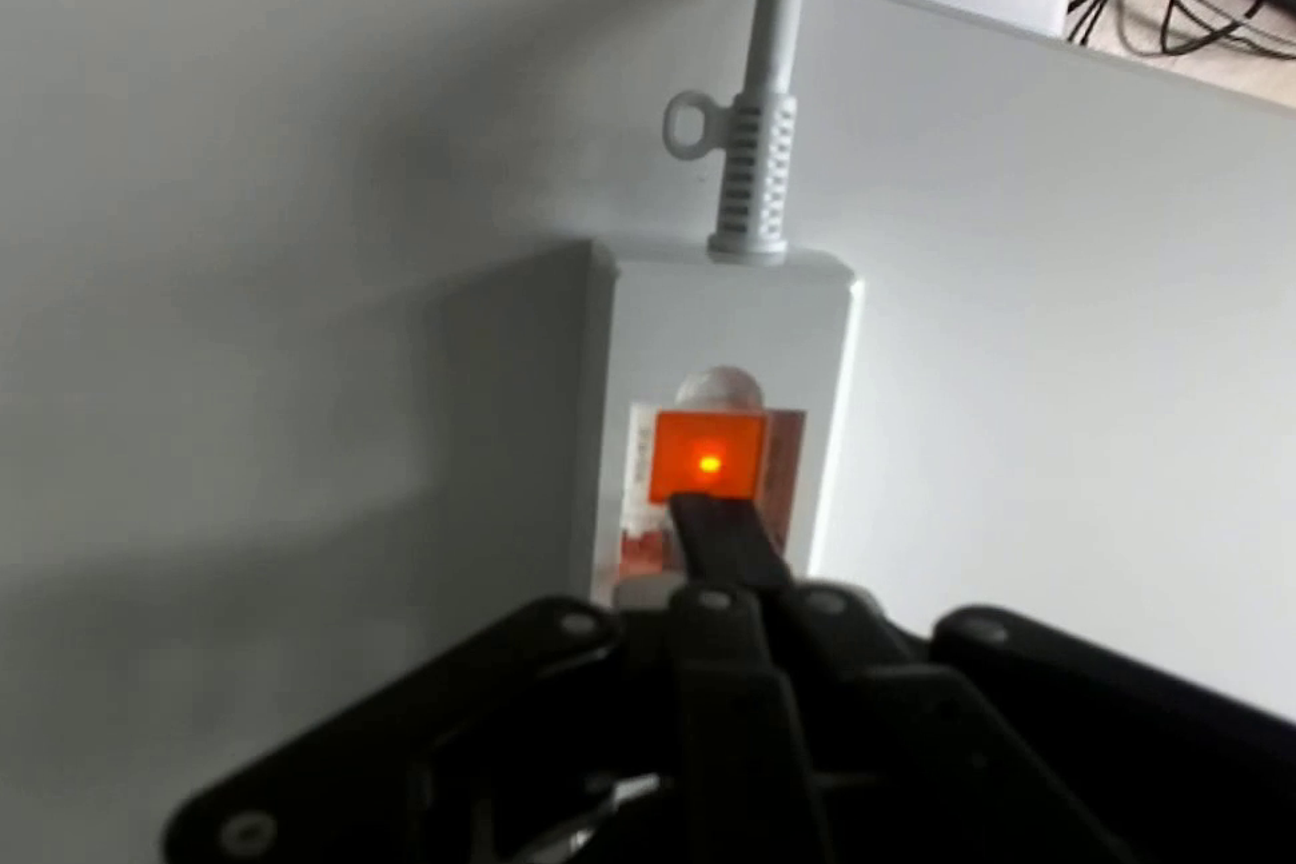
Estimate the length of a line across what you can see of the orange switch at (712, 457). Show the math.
Physical span ≈ 2.1 cm
Opposite edges: (652, 456), (760, 459)
Span in pixels = √((760 - 652)² + (459 - 456)²) = 108 px
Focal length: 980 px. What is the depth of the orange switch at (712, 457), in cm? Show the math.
Distance from the camera = focal length · physical span / span in pixels = 980 · 2.1 / 108 = 19.1 cm
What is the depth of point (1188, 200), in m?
0.211
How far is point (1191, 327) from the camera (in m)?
0.221
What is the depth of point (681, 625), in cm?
12.3
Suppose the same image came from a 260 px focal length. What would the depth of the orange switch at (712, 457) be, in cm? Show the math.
Distance from the camera = focal length · physical span / span in pixels = 260 · 2.1 / 108 = 5.1 cm
